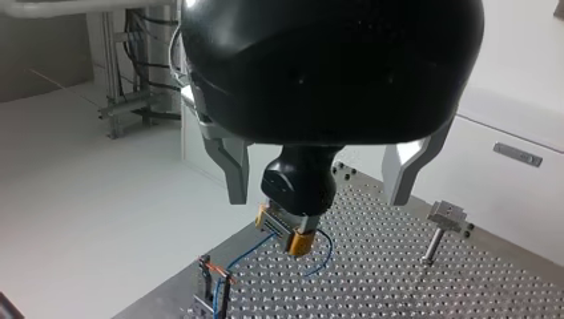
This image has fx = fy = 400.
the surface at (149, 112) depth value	87.1 in.
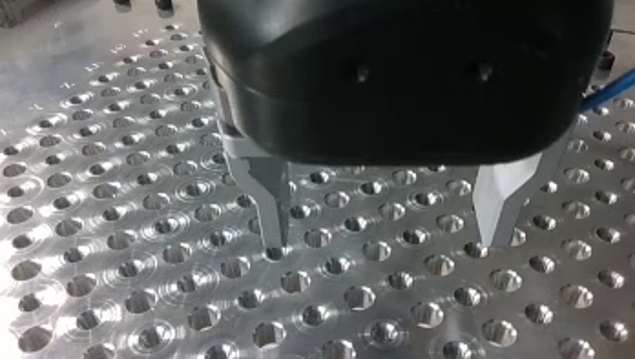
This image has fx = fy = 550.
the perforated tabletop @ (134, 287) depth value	6.6 in.
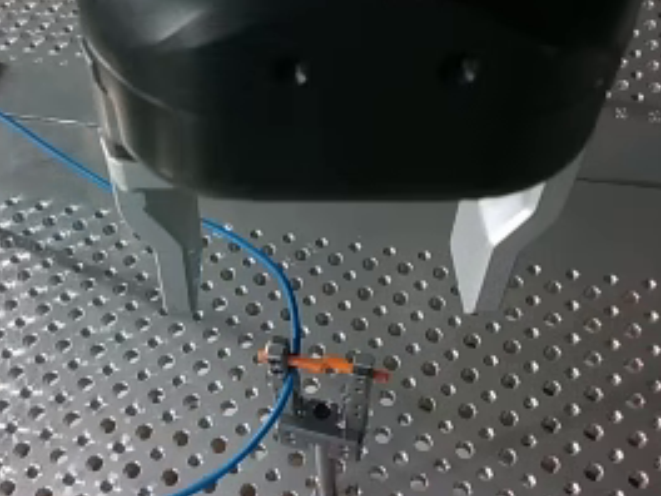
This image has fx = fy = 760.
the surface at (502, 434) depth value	15.1 in.
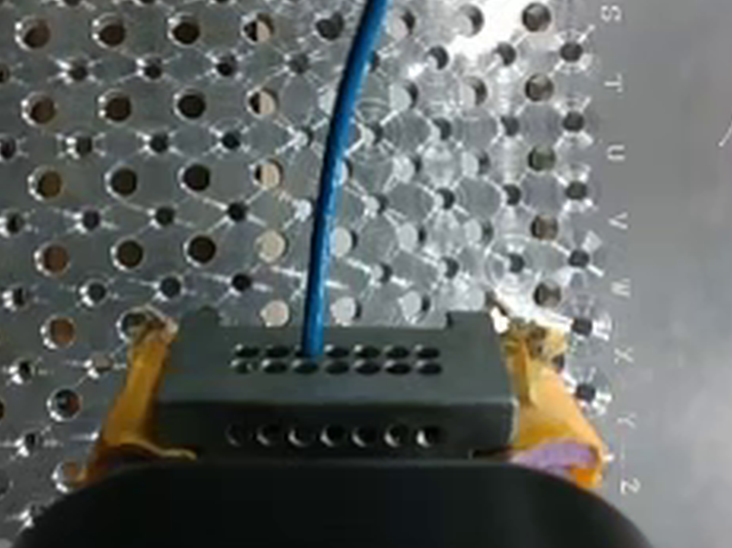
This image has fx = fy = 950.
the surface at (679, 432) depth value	12.1 in.
